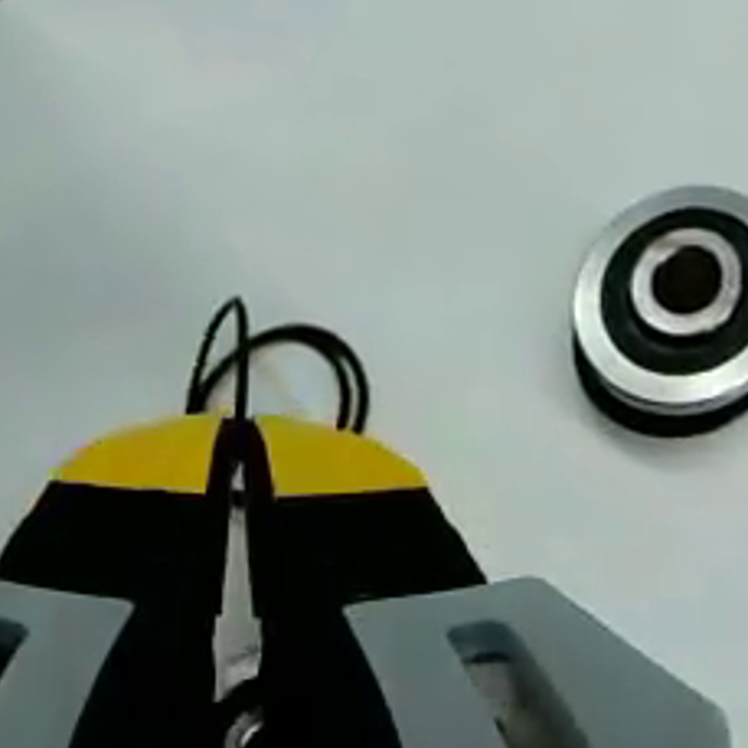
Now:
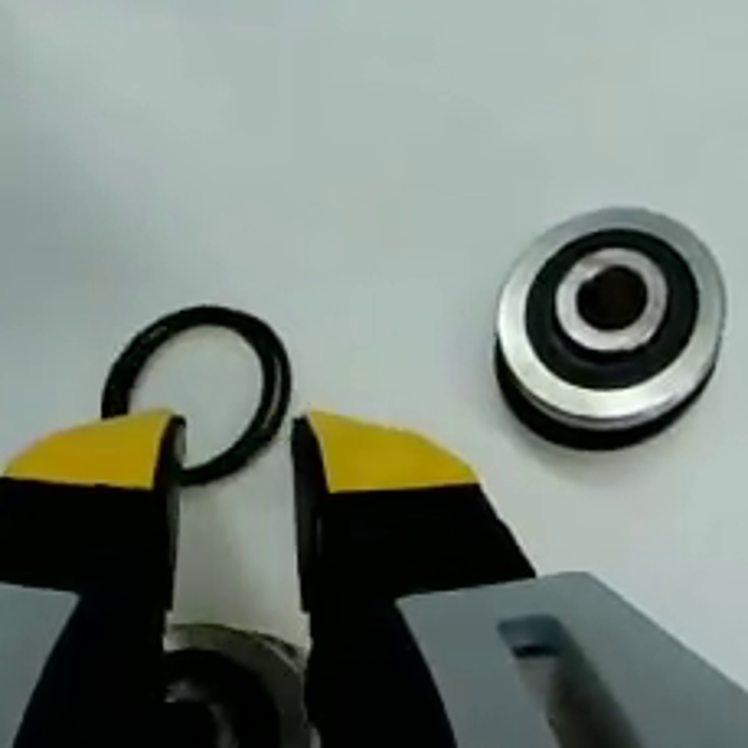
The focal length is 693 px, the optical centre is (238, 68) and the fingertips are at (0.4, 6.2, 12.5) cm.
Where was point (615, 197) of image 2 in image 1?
[682, 176]
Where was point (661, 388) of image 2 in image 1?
[740, 369]
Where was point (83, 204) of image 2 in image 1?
[137, 229]
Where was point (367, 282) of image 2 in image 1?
[434, 284]
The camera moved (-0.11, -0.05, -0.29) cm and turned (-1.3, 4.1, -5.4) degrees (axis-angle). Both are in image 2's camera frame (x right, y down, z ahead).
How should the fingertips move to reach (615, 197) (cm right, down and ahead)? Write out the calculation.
Match in image 1: (682, 176)
Lens distortion: too large to triangulate
Estimated depth ~ 13.6 cm
Right of the camera ~ 8.4 cm
Down from the camera ~ 2.9 cm
Offset = (right, down, depth) - fingertips = (8.4, 2.9, 13.6) - (0.4, 6.2, 12.5) = (8.0, -3.3, 1.1) cm
If I closed now, would that point be between the fingertips? no
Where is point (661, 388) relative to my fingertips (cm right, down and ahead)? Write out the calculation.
Match in image 1: (740, 369)
Lens distortion: too large to triangulate
Estimated depth ~ 8.6 cm
Right of the camera ~ 6.7 cm
Down from the camera ~ 5.1 cm
Offset = (right, down, depth) - fingertips = (6.7, 5.1, 8.6) - (0.4, 6.2, 12.5) = (6.3, -1.1, -3.9) cm
If I closed now, would that point be between the fingertips? no
